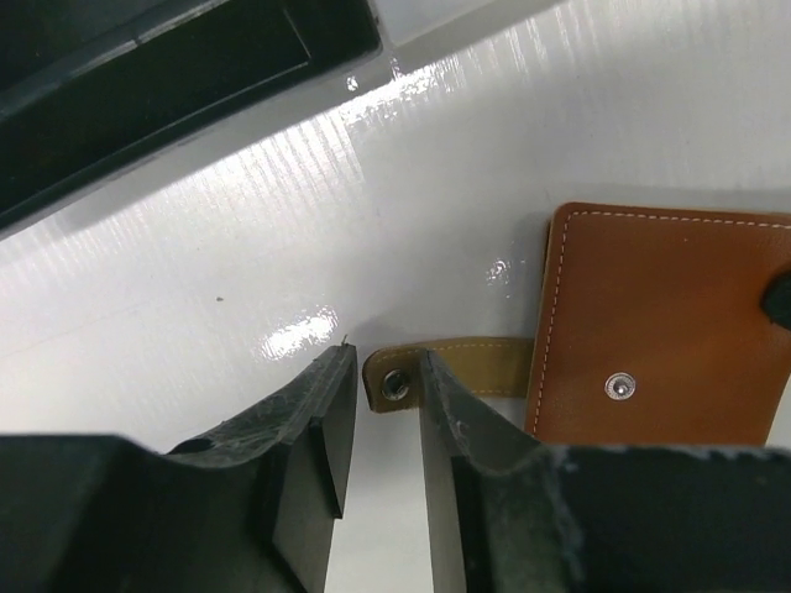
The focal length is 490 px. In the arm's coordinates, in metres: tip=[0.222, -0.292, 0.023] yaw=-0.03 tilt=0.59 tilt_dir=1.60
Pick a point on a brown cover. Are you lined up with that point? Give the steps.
Brown cover: at (651, 293)
Going straight down, the gripper lands at: (385, 343)
Offset right in the image ≈ 0.076 m
Offset up in the image ≈ 0.021 m
Image right, in the arm's axes = (cos(yaw), sin(yaw)) = (cos(-0.03), sin(-0.03)) = (1.000, -0.030)
Image up, in the arm's axes = (-sin(yaw), cos(yaw)) = (0.030, 1.000)
Move = offset right × image right + offset up × image up = 0.076 × (1.000, -0.030) + 0.021 × (0.030, 1.000) = (0.077, 0.019) m
Goal = tip + move = (0.222, -0.292) + (0.077, 0.019) = (0.299, -0.273) m
Distance to move = √(0.077² + 0.019²) = 0.079 m
Lined up (within 0.02 m)? 0.079 ≥ 0.02, so no
